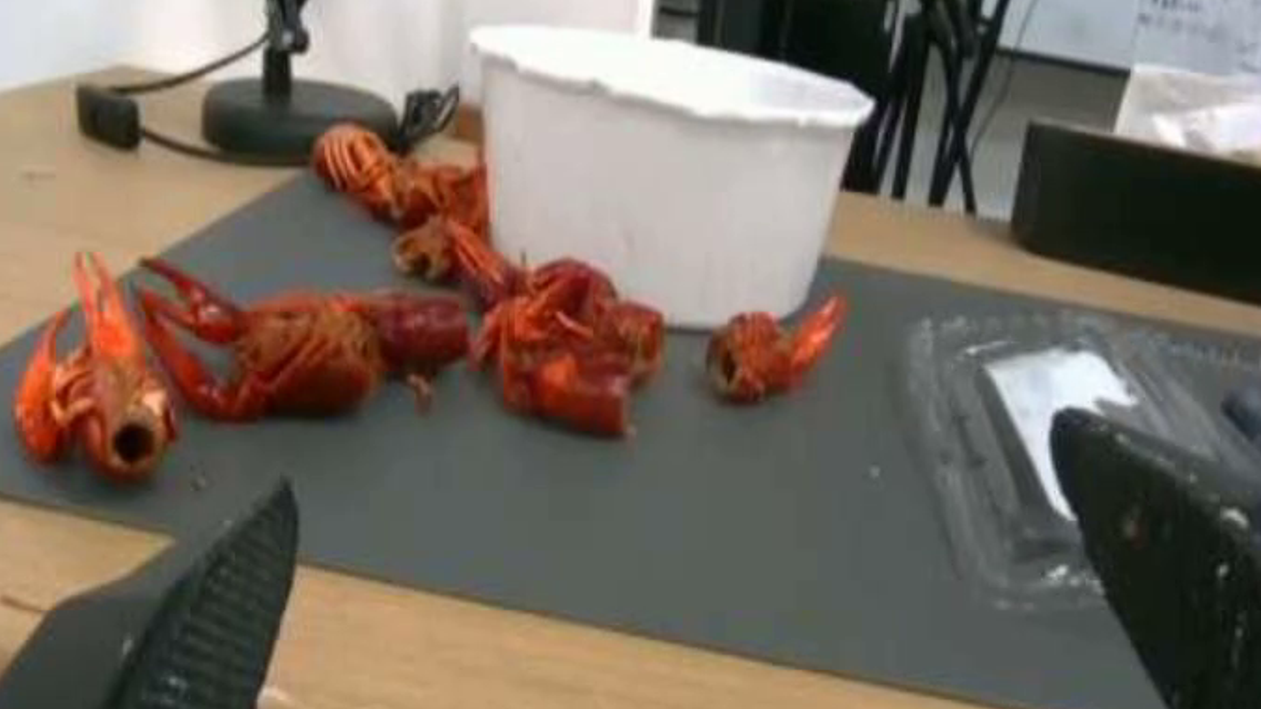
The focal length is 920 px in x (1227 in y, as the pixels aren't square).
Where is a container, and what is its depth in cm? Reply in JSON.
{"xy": [678, 165], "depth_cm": 42.4}
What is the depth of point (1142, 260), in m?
0.694
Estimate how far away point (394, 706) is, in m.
0.229
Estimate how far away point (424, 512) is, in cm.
30.0
